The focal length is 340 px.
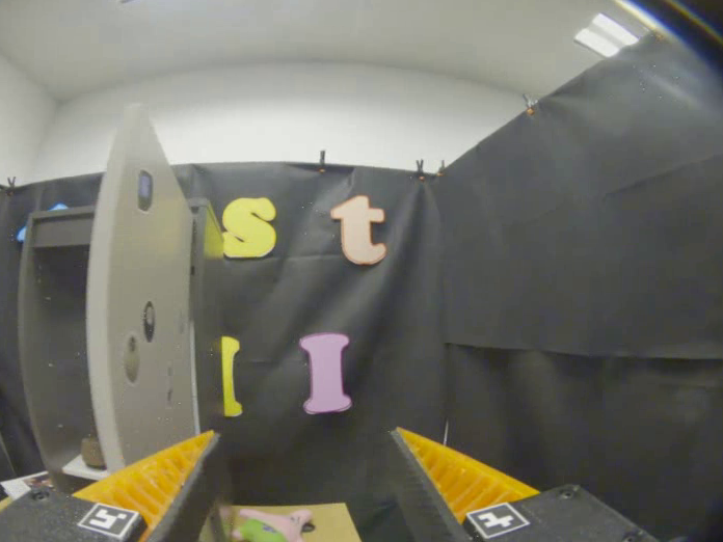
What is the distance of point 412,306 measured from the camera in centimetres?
112.5

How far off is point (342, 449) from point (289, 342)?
1.547ft

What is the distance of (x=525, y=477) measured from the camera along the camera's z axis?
26.00 inches

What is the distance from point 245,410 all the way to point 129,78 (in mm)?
1880

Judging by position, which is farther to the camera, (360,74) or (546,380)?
(360,74)

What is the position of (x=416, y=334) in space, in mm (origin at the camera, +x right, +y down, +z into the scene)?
(189, 241, 1105)

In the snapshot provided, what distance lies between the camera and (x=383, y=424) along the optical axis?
1.032m

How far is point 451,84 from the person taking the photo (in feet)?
4.613

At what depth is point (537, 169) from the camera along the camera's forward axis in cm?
73.6

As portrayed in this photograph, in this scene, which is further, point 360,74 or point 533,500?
point 360,74

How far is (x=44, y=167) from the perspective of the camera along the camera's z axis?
912 mm

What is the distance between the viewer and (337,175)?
46.31 inches

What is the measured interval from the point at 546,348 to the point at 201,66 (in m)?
1.870

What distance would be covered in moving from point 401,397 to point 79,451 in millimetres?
1017

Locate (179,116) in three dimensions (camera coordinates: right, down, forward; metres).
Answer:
(-0.716, -0.782, 1.114)

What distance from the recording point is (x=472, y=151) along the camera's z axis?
3.213 ft

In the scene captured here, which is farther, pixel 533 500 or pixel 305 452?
pixel 305 452

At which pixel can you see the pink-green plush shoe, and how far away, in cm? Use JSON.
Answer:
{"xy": [274, 532], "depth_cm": 57.7}
